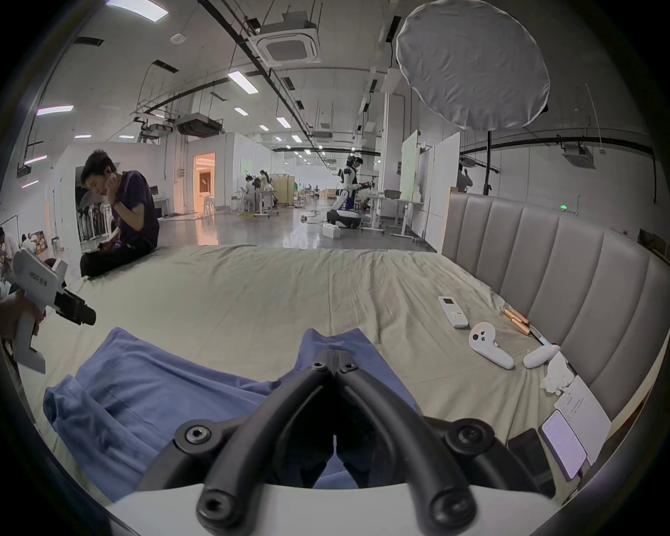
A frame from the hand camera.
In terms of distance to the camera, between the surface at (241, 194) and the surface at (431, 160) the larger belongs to the surface at (241, 194).
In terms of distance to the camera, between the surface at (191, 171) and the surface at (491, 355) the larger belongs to the surface at (191, 171).
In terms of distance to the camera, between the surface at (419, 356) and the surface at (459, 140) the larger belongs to the surface at (459, 140).
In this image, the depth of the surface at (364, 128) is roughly 6.0 m.
